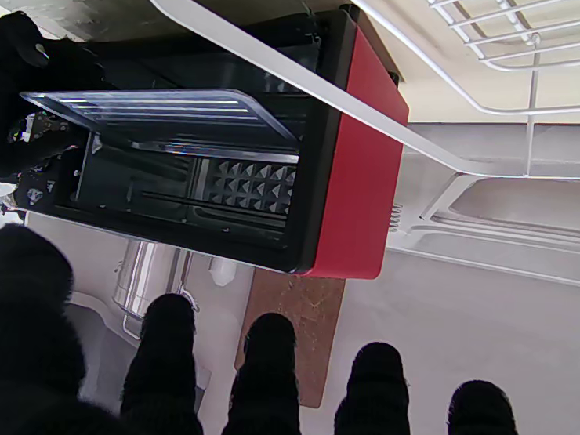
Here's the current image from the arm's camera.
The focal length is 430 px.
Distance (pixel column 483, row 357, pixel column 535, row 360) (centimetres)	5.0
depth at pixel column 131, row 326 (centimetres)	80.8
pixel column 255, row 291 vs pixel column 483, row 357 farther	pixel column 255, row 291
